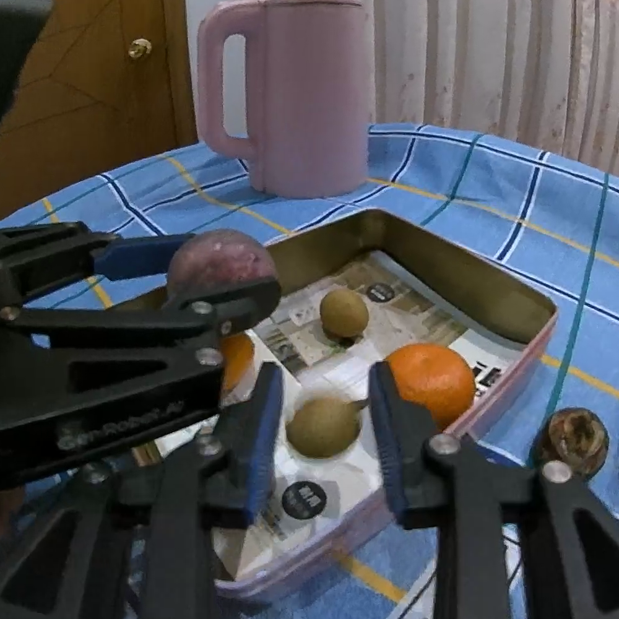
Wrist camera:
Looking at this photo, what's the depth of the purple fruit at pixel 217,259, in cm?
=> Around 15.2 cm.
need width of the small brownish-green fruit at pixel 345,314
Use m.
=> Around 0.028 m.
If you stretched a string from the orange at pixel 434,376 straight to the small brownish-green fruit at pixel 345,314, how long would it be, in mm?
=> Around 74 mm.
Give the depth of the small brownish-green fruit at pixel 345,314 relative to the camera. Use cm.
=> Around 21.2 cm.
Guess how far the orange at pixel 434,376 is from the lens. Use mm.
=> Around 150 mm.
